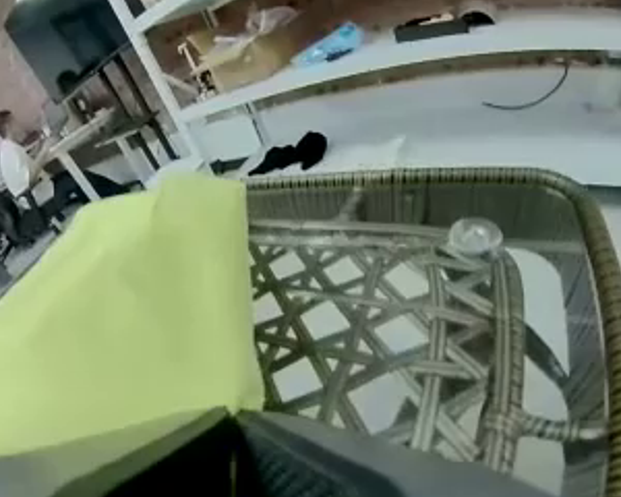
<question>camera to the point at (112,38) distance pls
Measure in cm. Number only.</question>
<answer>122.3</answer>
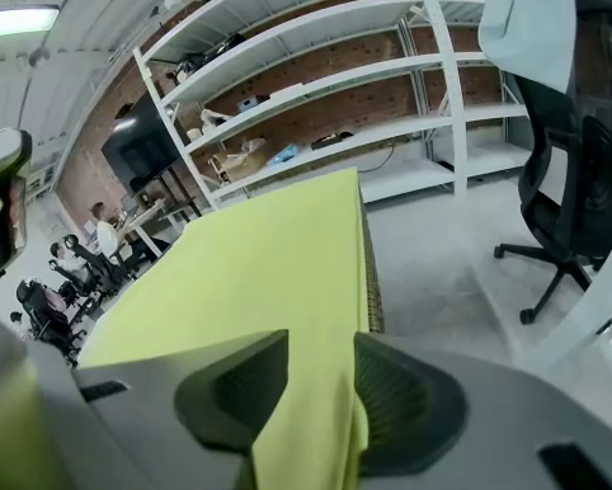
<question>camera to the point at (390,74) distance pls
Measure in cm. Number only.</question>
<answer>121.5</answer>
